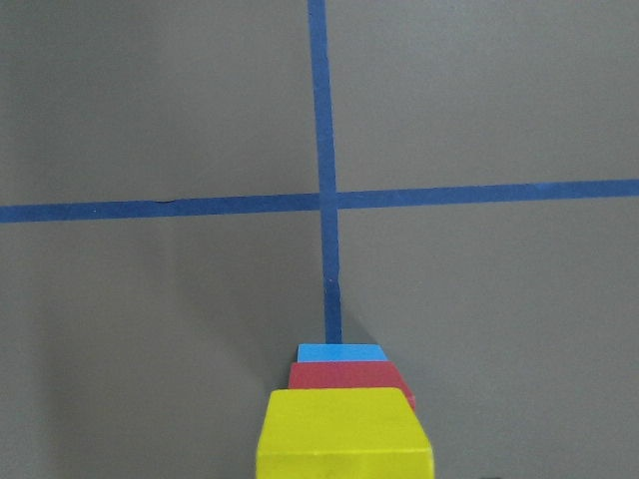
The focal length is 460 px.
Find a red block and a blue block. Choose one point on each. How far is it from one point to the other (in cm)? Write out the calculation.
Red block: at (340, 374), depth ≈ 22.1 cm
Blue block: at (310, 353), depth ≈ 25.6 cm
Gap in the image plane ≈ 1.6 cm
Depth gap = 25.6 − 22.1 = 3.5 cm
Distance = √(gap in the image plane² + depth gap²) = √(1.6² + 3.5²) = 3.8 cm
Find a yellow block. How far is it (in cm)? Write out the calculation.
Pixel: (320, 433)
Edge pixels: (262, 433), (424, 433)
Size in the image = 424 − 262 = 162 px
Actual size ≈ 5.2 cm
Distance = focal length × actual size ÷ size in the image = 460 × 5.2 ÷ 162 = 14.8 cm
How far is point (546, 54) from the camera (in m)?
0.268
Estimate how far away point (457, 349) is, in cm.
27.7
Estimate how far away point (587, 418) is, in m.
0.279
